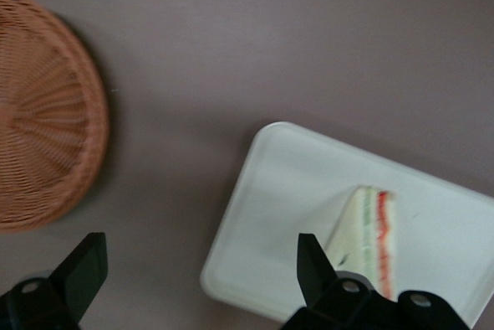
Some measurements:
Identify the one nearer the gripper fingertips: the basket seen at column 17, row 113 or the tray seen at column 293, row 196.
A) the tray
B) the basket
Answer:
A
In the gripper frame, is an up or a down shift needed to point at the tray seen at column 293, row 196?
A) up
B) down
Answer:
B
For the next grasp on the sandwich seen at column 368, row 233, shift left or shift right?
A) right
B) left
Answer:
A
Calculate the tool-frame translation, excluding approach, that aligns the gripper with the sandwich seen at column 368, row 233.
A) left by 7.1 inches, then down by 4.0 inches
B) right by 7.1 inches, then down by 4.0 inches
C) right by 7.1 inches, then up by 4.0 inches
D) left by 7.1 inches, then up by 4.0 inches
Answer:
B
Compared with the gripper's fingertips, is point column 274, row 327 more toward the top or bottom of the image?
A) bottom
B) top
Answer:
A
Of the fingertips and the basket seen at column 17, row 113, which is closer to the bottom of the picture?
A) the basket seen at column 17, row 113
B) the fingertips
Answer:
B
